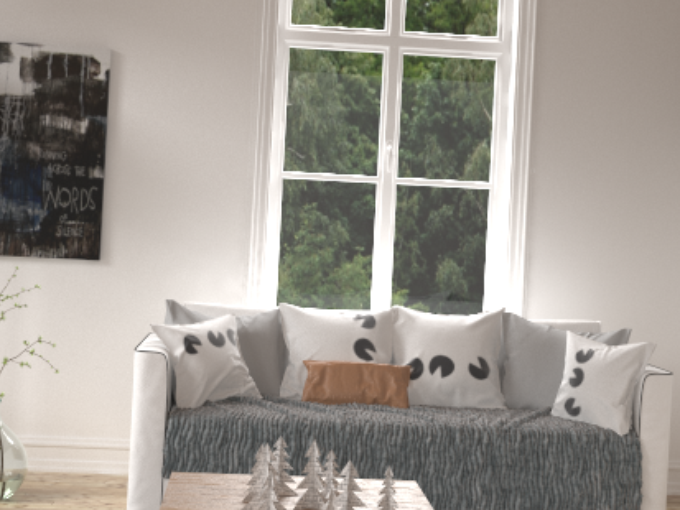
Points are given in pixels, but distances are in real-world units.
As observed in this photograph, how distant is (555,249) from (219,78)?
165cm

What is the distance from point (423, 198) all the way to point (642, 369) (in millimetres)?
1604

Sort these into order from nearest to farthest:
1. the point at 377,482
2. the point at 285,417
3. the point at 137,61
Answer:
1. the point at 377,482
2. the point at 285,417
3. the point at 137,61

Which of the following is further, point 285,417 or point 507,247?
point 507,247

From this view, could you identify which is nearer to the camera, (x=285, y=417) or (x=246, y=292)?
(x=285, y=417)

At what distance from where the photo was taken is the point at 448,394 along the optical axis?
5589 millimetres

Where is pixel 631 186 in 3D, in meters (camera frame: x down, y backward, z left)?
(-0.30, -6.42, -1.29)

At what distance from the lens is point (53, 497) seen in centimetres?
571

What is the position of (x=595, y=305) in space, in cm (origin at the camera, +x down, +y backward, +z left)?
(22, -642, -113)

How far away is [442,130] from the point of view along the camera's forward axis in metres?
6.57

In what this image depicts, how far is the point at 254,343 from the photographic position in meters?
5.63

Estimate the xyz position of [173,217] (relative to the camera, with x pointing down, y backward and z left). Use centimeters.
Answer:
(-16, -630, 72)

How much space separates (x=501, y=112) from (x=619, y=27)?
0.65m

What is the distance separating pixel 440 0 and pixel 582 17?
64 cm

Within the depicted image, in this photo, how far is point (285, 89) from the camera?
21.4ft

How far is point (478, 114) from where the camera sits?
658 cm

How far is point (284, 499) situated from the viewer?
14.1ft

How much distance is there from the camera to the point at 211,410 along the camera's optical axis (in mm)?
5252

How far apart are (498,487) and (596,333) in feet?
2.69

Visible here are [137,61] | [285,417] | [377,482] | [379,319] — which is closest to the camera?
[377,482]

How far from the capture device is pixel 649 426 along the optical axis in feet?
17.3

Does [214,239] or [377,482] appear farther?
[214,239]

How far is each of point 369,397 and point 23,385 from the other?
1659 millimetres
